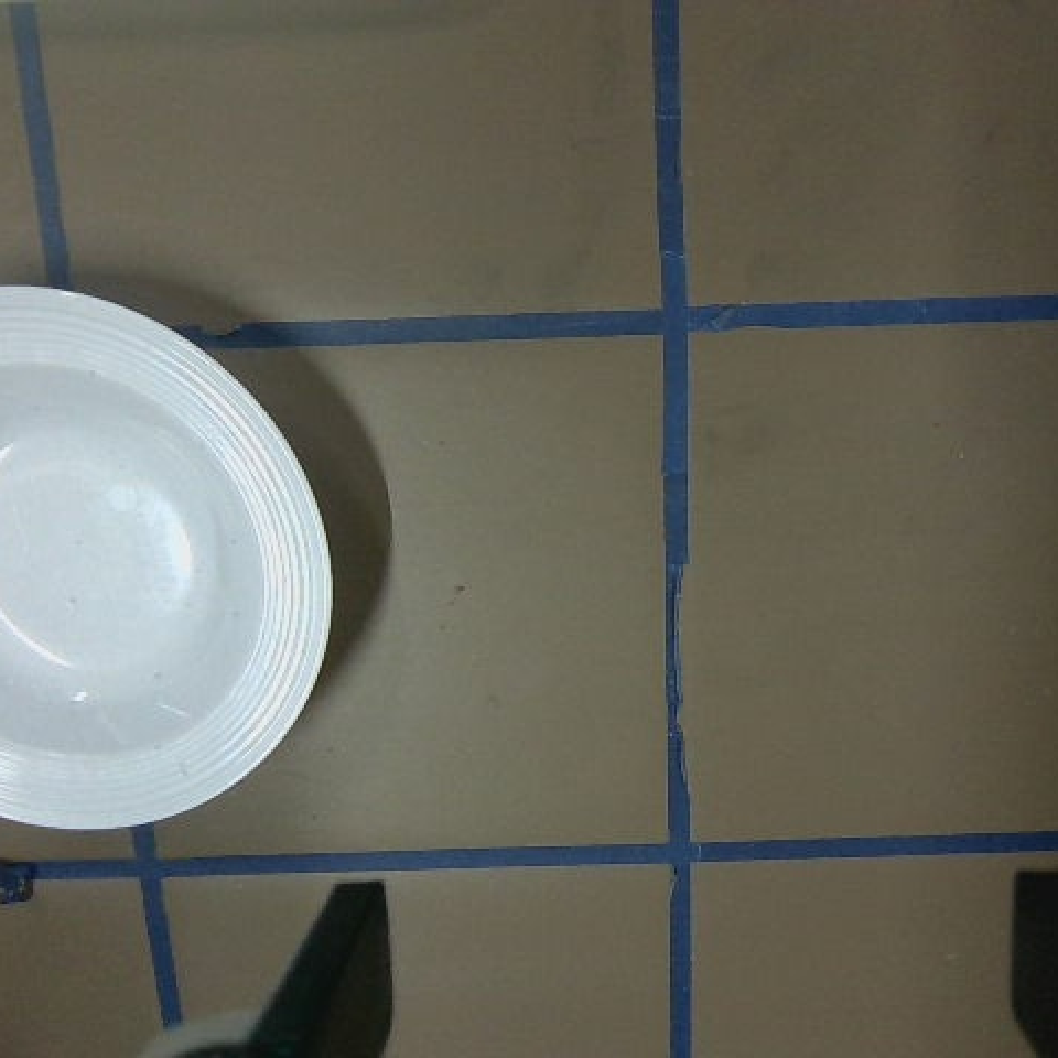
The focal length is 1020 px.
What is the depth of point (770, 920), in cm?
47.5
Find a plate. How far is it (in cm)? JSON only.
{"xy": [120, 585], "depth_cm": 43.1}
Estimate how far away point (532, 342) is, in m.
0.412
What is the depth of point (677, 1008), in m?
0.487
